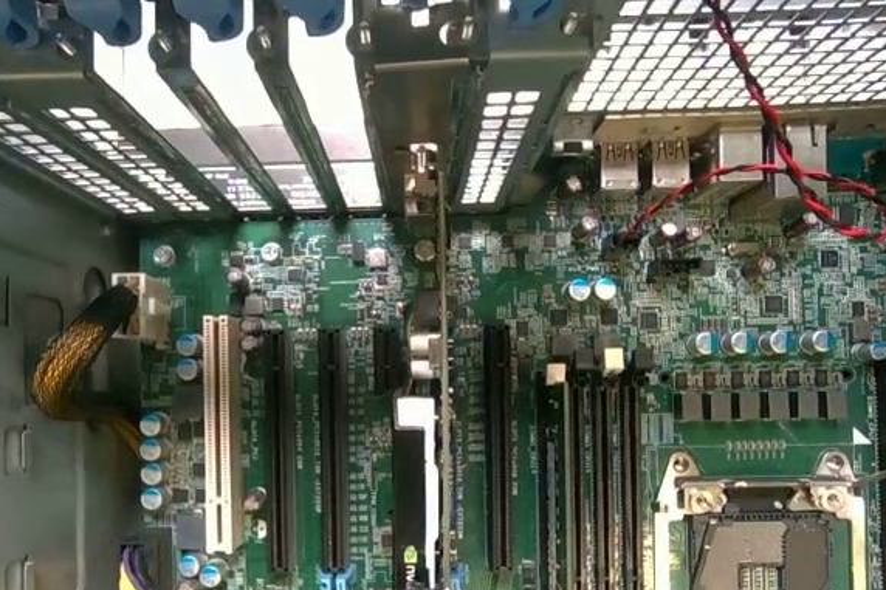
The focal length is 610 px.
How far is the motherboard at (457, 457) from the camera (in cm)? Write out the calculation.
Actual size ≈ 27.1 cm
Edge pixels: (141, 450), (875, 468)
Size in the image = sqrt((875 - 141)^2 + (468 - 450)^2) = 734 px
Depth = focal length * actual size / size in the image = 610 * 27.1 / 734 = 22.5 cm
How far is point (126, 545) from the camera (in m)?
0.210
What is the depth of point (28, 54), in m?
0.123
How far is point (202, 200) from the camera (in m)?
0.210
